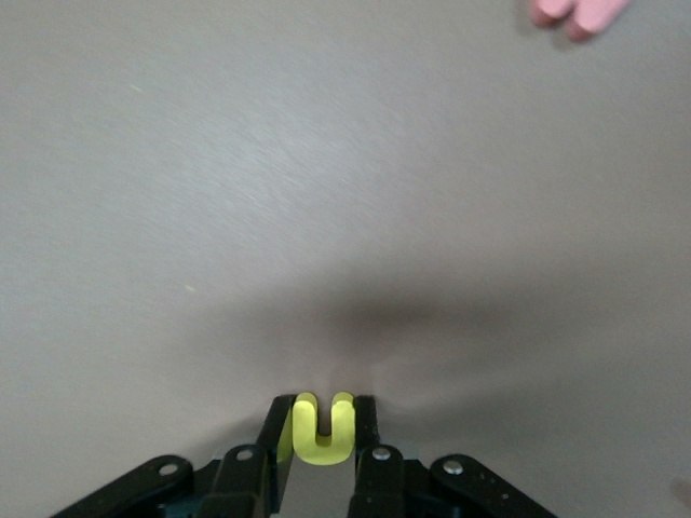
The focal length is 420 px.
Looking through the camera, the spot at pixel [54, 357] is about 16 cm away.
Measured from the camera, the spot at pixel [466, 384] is 16 cm away.
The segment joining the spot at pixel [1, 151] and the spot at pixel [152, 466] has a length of 13 cm.
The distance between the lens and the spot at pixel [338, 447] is 15 cm.
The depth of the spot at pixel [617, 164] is 15 cm.
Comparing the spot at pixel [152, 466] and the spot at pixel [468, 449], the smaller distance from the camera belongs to the spot at pixel [152, 466].
